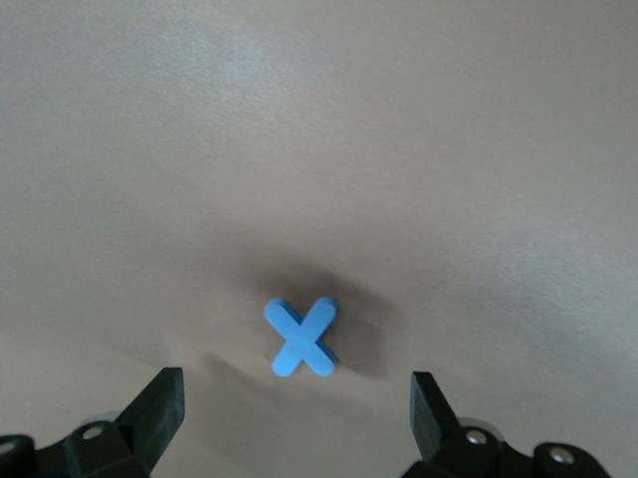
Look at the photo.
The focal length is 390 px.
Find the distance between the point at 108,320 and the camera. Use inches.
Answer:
6.6
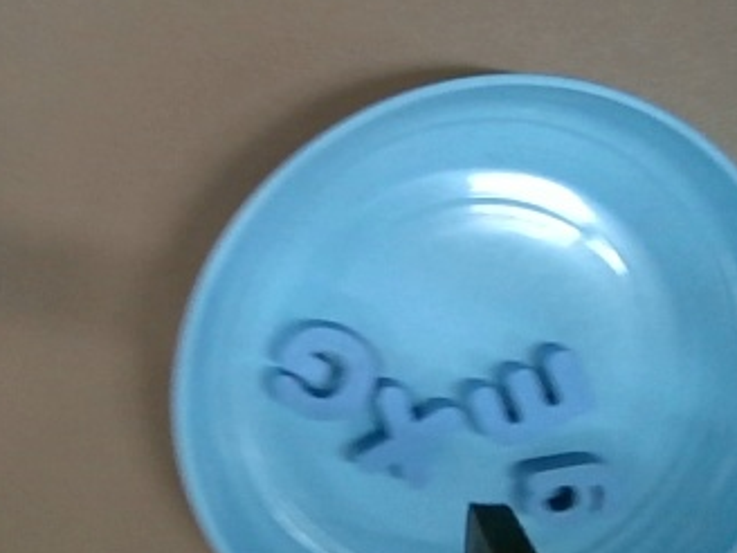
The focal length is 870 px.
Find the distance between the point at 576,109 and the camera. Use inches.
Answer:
10.4
